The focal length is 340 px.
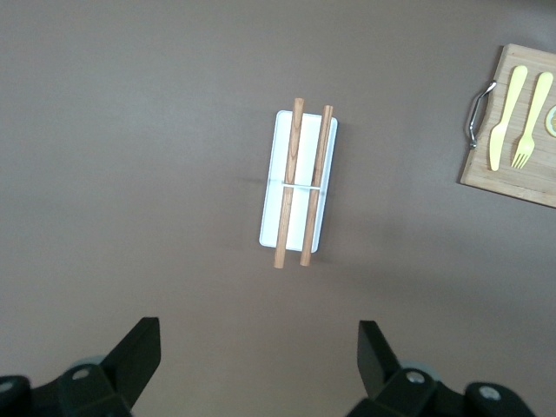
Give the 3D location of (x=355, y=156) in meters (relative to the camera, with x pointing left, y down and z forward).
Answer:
(-0.132, -0.098, 0.593)

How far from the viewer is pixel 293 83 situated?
580 millimetres

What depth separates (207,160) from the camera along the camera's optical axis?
600mm

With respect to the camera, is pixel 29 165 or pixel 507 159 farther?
pixel 29 165

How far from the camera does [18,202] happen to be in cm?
61.7

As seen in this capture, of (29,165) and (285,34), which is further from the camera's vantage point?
(29,165)

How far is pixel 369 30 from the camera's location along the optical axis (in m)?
0.566

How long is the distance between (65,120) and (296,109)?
1.408 feet

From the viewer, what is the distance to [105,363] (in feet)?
0.381

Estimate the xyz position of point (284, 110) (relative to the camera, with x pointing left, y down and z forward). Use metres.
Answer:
(-0.007, -0.176, 0.583)

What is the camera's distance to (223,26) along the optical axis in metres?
0.571

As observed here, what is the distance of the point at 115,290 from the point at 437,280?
1.969 feet

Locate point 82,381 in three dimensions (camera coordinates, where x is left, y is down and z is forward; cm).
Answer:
(6.0, 5.2, 10.1)

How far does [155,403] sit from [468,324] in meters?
0.622

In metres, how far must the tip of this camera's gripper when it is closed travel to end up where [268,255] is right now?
0.455

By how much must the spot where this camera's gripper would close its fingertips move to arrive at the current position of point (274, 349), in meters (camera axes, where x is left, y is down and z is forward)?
(0.002, 0.200, 0.475)

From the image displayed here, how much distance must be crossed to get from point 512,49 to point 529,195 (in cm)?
24.7

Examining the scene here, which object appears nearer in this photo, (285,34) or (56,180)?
(285,34)

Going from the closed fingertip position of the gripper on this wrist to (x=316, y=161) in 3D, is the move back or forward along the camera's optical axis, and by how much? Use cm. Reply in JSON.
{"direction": "forward", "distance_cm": 33.5}

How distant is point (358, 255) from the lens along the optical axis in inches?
24.16

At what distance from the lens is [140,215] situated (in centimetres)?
61.5

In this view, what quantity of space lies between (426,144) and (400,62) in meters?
0.148

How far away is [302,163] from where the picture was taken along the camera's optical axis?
58.7 cm

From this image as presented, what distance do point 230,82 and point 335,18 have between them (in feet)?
0.682

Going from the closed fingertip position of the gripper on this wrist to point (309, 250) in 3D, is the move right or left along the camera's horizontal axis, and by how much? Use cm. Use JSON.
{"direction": "right", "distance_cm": 5.5}
